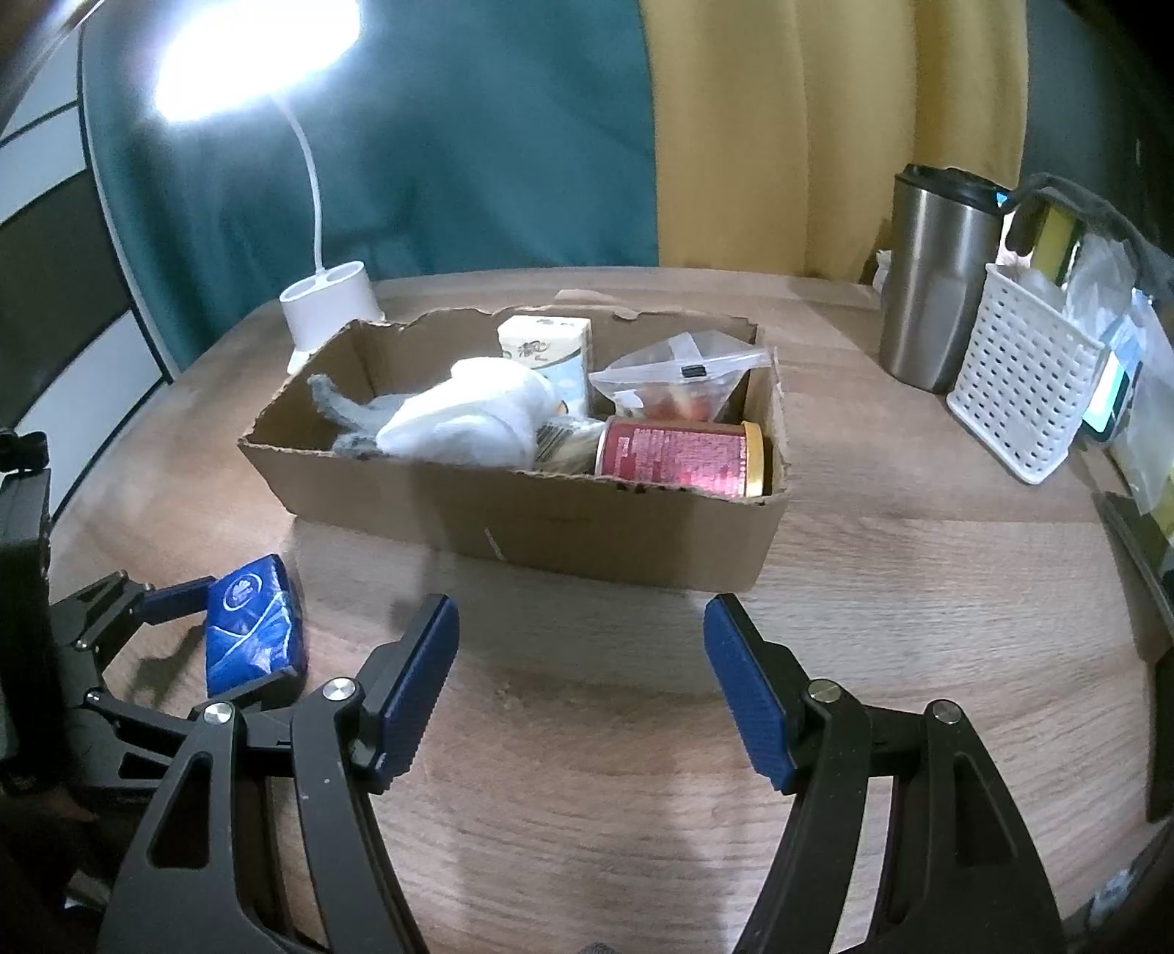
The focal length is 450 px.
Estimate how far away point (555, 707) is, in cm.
15.9
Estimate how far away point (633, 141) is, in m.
0.36
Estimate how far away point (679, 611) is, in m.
0.18
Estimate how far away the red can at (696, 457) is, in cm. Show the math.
True size ≈ 6.2 cm
Edge pixels: (598, 454), (764, 460)
Size in pixels = √((764 − 598)² + (460 − 454)²) = 166 px
Depth = focal length × true size / size in pixels = 450 × 6.2 / 166 = 16.8 cm
